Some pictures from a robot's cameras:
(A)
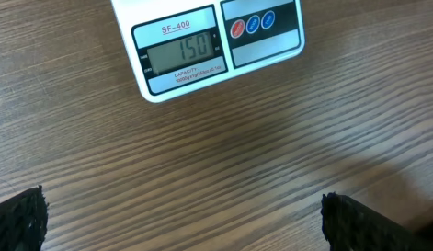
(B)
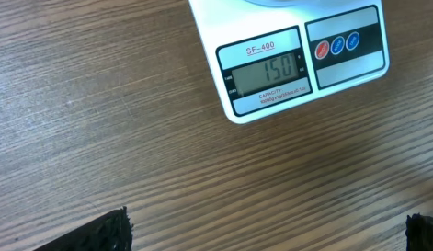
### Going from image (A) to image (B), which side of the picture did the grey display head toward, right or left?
right

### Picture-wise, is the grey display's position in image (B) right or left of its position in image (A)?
right

